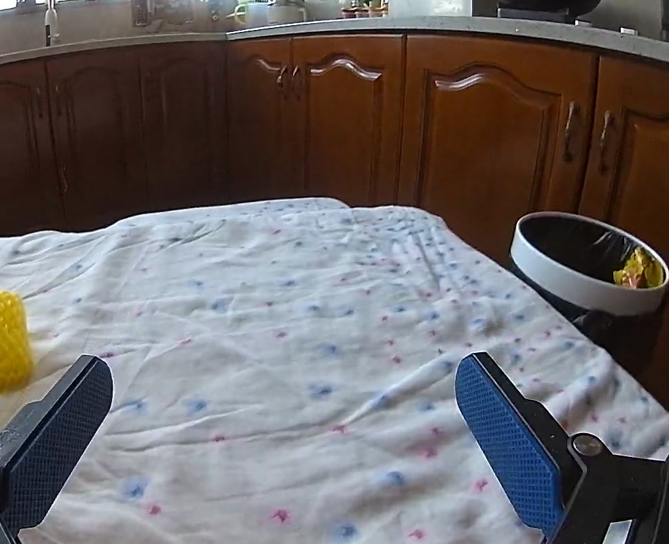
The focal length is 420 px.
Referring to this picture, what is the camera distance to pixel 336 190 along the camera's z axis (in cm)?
118.9

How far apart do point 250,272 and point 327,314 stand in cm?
9.4

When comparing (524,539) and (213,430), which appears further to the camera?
(213,430)

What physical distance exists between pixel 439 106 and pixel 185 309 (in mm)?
731

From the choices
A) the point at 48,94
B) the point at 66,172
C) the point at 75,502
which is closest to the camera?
the point at 75,502

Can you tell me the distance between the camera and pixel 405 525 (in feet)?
0.566

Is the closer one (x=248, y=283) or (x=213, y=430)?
(x=213, y=430)

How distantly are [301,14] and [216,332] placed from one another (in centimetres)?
161.6

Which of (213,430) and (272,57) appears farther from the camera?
(272,57)

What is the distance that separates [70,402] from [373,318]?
0.263m

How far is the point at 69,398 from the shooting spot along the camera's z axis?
0.262ft

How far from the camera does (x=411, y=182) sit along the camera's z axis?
97.2cm

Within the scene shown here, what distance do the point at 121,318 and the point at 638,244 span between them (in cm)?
56.7

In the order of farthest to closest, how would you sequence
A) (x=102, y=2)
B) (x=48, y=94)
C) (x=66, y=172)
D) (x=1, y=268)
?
(x=102, y=2) → (x=66, y=172) → (x=48, y=94) → (x=1, y=268)

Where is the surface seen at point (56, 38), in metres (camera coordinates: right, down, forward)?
(-1.149, -0.976, 1.273)

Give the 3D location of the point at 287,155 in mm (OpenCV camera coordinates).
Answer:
(-150, -379, 1326)

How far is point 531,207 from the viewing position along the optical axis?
74.8 centimetres

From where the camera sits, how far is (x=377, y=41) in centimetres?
89.6

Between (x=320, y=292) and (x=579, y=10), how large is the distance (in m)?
0.922

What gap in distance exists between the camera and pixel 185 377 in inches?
10.02

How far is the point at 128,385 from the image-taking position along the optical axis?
0.240 m

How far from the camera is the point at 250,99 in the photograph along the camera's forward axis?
1401 mm

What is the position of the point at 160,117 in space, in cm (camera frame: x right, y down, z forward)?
(-63.8, -56.9, 138.5)
